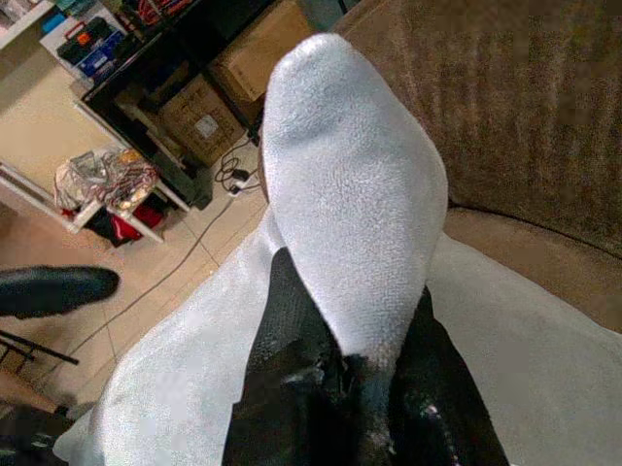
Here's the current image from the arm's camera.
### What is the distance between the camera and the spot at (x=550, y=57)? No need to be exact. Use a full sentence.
The range from the camera to the spot at (x=550, y=57) is 43 centimetres.

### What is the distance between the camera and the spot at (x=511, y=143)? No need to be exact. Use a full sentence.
The range from the camera to the spot at (x=511, y=143) is 51 centimetres.

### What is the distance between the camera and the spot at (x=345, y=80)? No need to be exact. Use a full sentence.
The range from the camera to the spot at (x=345, y=80) is 7 centimetres.

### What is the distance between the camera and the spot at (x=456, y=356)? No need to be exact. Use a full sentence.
The range from the camera to the spot at (x=456, y=356) is 6 centimetres.

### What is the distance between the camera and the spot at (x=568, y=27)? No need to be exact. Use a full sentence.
The range from the camera to the spot at (x=568, y=27) is 41 centimetres.

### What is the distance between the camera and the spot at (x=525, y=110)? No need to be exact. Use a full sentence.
The range from the camera to the spot at (x=525, y=110) is 48 centimetres.

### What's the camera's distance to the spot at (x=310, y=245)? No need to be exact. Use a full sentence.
The spot at (x=310, y=245) has a depth from the camera of 7 centimetres.

